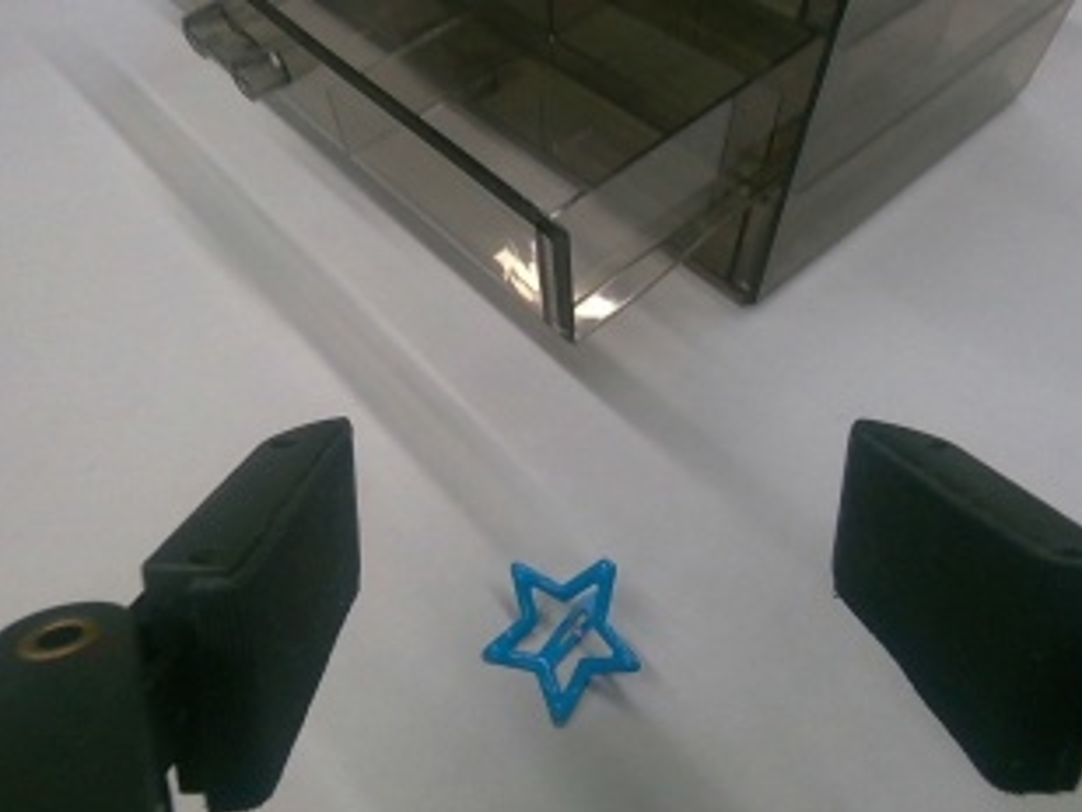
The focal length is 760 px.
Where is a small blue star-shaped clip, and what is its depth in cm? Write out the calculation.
Position in the image: (541, 659)
Endpoints: (487, 646), (620, 640)
Span in pixels = √((620 − 487)² + (646 − 640)²) = 133 px
Real span ≈ 2.6 cm
Distance = focal length × real span ÷ span in pixels = 760 × 2.6 ÷ 133 = 14.9 cm
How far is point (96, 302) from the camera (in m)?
0.208
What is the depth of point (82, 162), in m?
0.243
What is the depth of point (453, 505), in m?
0.169
